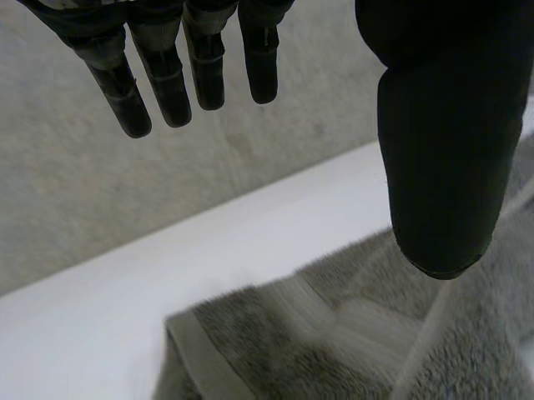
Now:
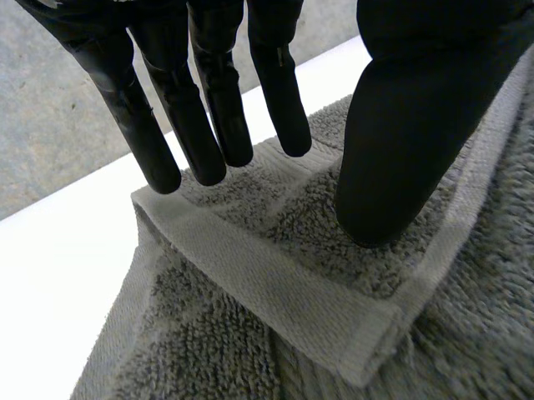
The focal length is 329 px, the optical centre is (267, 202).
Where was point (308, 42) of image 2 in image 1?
[325, 146]
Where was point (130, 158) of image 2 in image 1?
[157, 238]
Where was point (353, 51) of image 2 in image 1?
[364, 162]
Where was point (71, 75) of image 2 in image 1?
[120, 164]
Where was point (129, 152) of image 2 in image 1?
[157, 230]
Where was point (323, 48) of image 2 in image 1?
[338, 153]
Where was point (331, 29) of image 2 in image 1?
[347, 137]
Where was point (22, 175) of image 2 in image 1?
[62, 243]
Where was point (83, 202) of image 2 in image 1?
[112, 279]
